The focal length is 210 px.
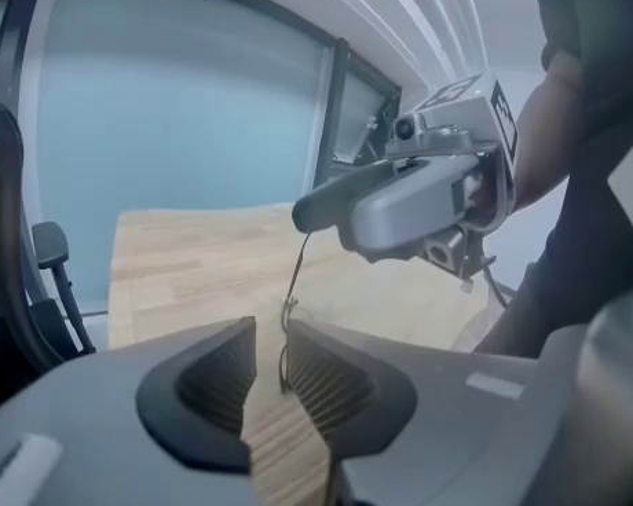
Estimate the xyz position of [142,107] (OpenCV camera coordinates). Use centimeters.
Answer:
(-74.4, -62.8, 56.4)

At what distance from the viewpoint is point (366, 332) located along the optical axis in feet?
1.040

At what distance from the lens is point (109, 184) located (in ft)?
1.995

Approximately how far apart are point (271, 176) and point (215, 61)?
0.770m

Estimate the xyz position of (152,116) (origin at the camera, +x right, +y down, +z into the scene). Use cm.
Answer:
(-71.9, -60.6, 61.3)

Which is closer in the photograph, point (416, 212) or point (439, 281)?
point (416, 212)

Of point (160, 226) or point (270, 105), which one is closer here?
point (160, 226)

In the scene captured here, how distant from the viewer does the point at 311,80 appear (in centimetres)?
115.5

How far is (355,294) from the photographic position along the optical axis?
40.0cm

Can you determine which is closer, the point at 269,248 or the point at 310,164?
the point at 269,248

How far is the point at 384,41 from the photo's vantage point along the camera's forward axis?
1033 mm

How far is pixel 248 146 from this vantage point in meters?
1.058

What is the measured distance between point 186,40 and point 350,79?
138.3 centimetres

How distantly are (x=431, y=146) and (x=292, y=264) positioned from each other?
35.5 centimetres

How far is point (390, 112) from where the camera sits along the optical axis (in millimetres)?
1905

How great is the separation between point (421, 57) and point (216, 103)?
6.154 ft

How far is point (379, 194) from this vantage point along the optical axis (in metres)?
0.094

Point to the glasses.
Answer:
(286, 345)
